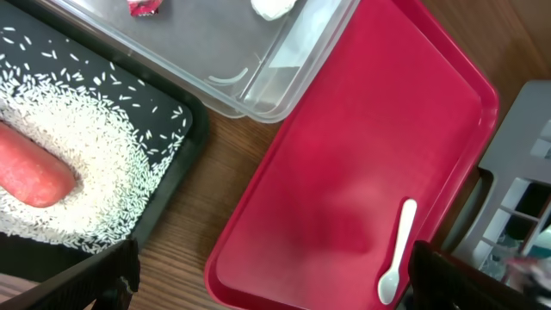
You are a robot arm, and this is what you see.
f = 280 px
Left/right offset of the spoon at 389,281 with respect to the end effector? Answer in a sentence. The lateral shift required before the jaws line up with the spoon at 389,281 is 6.5 inches right.
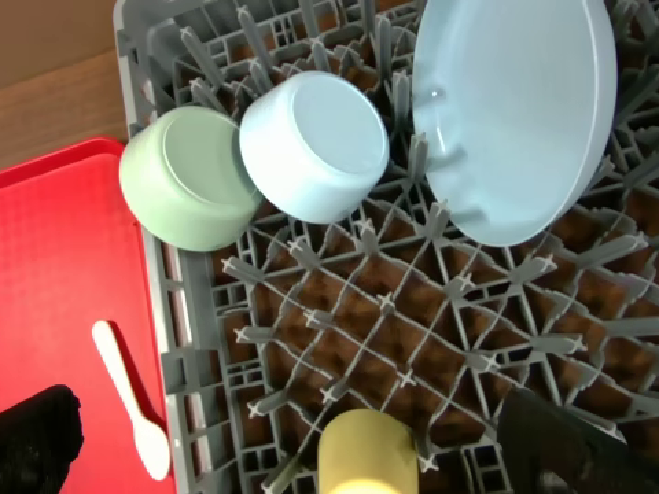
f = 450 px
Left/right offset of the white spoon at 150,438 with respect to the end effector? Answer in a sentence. The lateral shift required before the jaws line up with the white spoon at 150,438 is 4.9 inches left.
